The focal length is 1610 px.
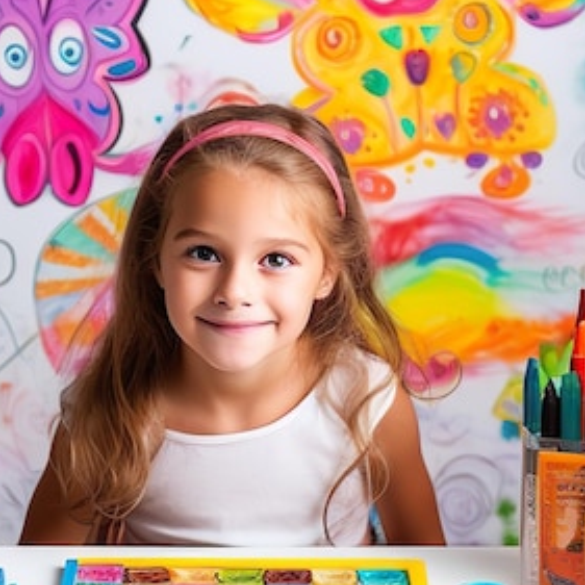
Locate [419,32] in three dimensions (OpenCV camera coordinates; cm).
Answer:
(20, -42, 259)

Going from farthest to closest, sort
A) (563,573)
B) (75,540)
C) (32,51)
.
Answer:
(32,51)
(75,540)
(563,573)

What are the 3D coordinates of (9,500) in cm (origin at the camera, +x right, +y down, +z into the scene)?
(-48, 35, 272)

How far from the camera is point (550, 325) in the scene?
8.83 ft

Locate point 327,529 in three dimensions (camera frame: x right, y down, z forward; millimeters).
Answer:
(37, 251, 1722)

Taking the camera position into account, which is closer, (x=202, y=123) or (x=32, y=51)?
(x=202, y=123)

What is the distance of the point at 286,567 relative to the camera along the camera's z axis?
4.78ft

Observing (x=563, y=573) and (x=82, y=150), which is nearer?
(x=563, y=573)

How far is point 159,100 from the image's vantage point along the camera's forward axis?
2576 mm

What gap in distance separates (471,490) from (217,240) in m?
1.30

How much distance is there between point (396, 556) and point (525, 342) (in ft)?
4.05

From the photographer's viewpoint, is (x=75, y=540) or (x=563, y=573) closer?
(x=563, y=573)

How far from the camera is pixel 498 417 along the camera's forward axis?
273cm

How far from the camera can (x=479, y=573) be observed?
4.83ft

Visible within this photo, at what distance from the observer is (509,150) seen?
2.63 metres

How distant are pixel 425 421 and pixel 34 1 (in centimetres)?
95

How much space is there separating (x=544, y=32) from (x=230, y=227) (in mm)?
1179

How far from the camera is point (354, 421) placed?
1.76m

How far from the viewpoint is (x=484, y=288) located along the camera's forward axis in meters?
2.67

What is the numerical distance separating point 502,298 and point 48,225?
755mm

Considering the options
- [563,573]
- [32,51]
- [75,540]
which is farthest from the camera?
[32,51]

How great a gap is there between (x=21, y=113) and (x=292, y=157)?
3.34ft

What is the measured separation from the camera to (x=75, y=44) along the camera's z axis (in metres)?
2.56
